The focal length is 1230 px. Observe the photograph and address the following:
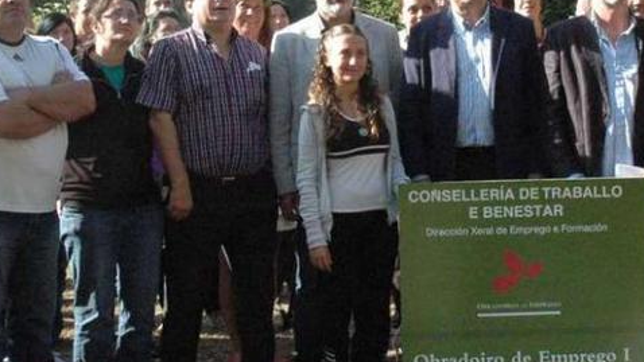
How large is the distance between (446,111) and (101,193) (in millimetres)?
1681

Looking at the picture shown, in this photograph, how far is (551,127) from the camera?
19.6ft

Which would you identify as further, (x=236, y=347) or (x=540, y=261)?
(x=236, y=347)

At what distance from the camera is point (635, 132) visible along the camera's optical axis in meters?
5.85

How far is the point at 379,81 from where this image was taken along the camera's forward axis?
6333mm

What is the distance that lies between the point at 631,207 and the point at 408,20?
95.8 inches

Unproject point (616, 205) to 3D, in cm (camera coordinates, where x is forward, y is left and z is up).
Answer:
(569, -135, -11)

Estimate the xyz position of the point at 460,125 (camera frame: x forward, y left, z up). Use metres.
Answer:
(5.96, -0.67, 0.27)

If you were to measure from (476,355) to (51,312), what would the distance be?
195 cm

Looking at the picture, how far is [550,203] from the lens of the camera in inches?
223

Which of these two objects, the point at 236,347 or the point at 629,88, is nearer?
the point at 629,88

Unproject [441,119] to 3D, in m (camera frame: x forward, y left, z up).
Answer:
(5.95, -0.57, 0.30)

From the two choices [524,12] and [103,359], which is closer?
[103,359]

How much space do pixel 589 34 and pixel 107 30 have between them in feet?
7.50

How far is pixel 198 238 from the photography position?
19.7 feet

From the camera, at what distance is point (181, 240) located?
19.8 ft

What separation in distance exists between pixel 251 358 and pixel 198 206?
883 mm

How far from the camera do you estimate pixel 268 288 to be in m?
6.21

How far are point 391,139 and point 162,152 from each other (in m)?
1.09

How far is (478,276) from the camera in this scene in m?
5.67

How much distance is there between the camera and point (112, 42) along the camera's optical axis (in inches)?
231
